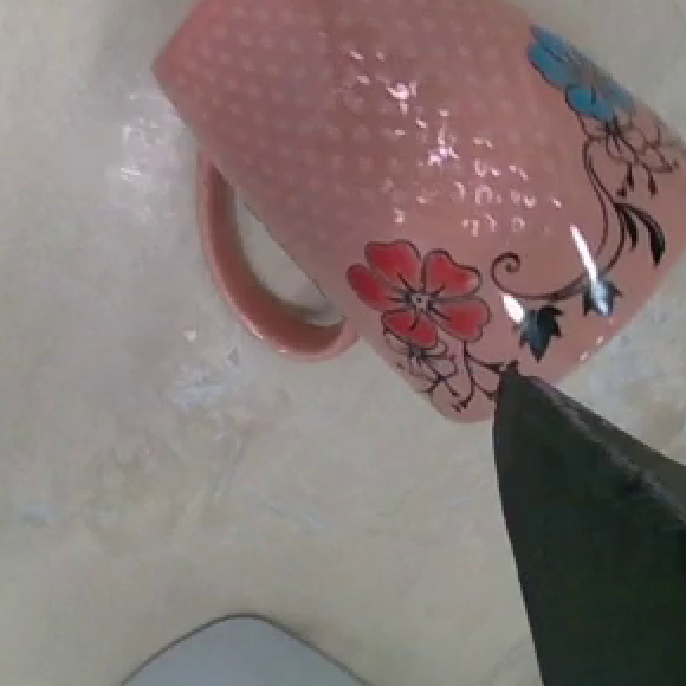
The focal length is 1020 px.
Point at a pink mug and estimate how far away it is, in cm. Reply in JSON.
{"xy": [424, 152], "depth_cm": 19.5}
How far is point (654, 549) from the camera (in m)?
0.09
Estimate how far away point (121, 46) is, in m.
0.26
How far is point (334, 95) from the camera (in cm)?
19.8
